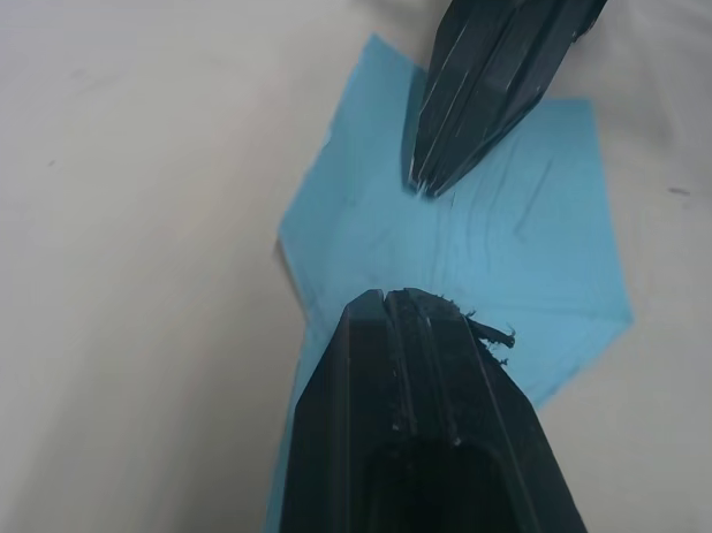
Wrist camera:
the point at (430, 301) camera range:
3.1 inches
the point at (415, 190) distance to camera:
4.4 inches
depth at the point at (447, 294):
4.0 inches
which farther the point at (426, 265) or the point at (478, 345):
The point at (426, 265)
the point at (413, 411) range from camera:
2.3 inches
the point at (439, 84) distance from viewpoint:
4.1 inches
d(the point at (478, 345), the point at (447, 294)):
1.3 inches
